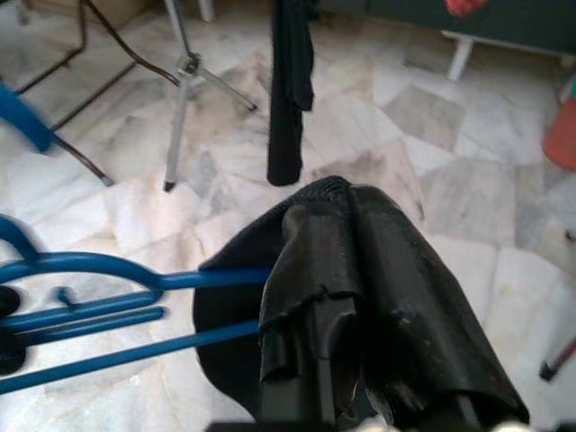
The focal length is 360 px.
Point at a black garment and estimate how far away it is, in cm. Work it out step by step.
Pixel: (290, 91)
Endpoints: (270, 92), (313, 93)
Span in the image = √((313 − 270)² + (93 − 92)²) = 43 px
True span ≈ 7.9 cm
Distance from the camera = focal length × true span / span in the image = 360 × 7.9 / 43 = 66.1 cm
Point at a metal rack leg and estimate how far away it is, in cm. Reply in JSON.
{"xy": [181, 107], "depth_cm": 99.7}
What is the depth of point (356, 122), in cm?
125.4
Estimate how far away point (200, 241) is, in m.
0.99
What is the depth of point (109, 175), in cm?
114.3
